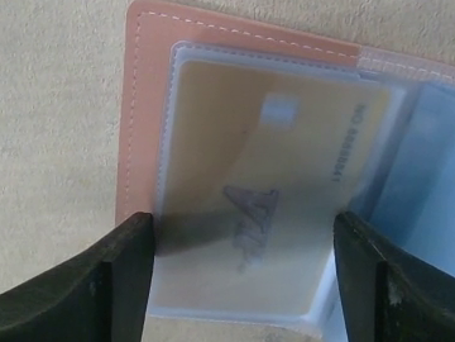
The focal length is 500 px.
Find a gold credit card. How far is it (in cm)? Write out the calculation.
Position in the image: (267, 155)
Opposite edges: (161, 177), (347, 205)
Span in the image = √((347 − 161)² + (205 − 177)²) = 188 px
Actual span ≈ 5.7 cm
Depth = focal length × actual span / span in the image = 500 × 5.7 / 188 = 15.2 cm
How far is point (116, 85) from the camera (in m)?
0.141
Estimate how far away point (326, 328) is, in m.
0.175
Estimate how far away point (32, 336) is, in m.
0.065
